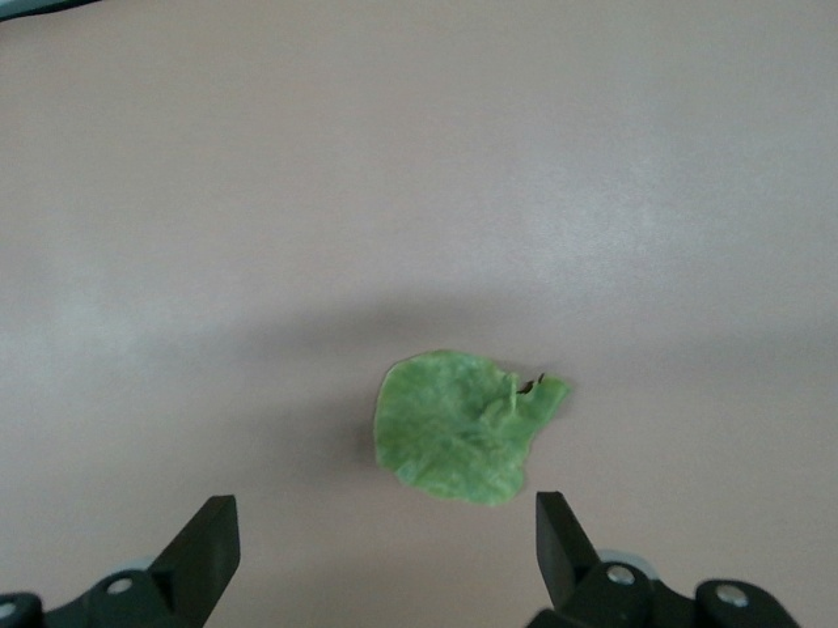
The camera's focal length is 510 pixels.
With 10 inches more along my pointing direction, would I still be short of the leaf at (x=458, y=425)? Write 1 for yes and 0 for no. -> 0
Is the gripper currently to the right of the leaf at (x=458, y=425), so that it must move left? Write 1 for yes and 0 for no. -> 0
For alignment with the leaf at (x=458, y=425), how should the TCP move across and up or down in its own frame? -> 1.5 inches right and 1.5 inches down
